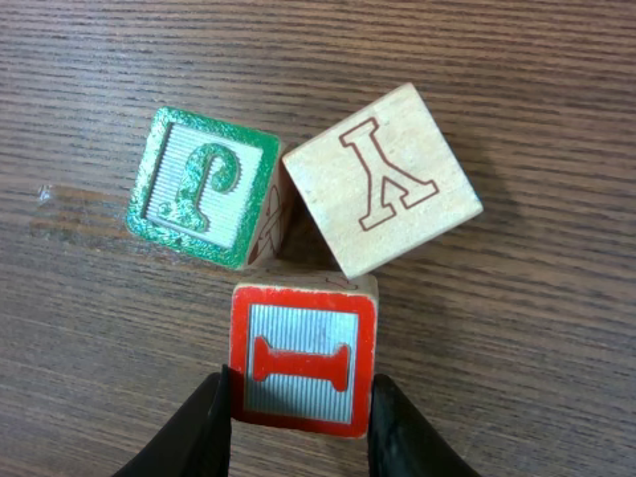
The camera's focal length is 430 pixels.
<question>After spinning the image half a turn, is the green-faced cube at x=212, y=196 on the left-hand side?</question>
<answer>No</answer>
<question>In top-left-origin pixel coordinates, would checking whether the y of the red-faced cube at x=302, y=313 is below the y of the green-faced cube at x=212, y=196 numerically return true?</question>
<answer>No</answer>
